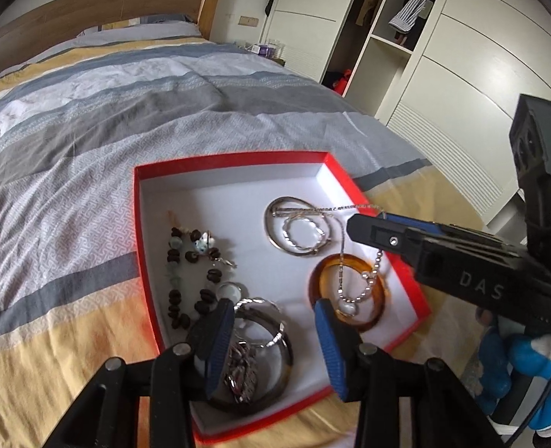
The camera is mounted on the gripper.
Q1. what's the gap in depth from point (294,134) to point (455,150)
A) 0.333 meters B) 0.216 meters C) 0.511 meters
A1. C

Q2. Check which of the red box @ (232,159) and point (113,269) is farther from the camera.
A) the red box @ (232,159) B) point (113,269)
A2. A

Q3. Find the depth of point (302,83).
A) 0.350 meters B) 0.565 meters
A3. B

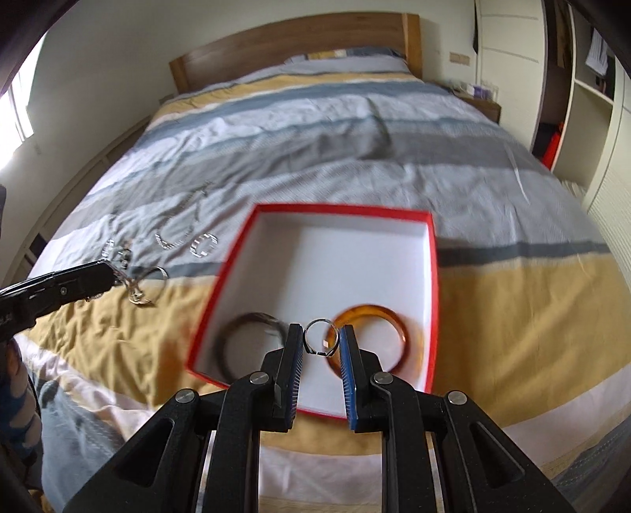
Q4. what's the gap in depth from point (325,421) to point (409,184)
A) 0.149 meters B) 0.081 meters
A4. A

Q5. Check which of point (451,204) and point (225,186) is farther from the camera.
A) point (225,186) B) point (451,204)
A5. A

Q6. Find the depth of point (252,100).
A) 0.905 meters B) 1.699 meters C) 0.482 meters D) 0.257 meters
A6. A

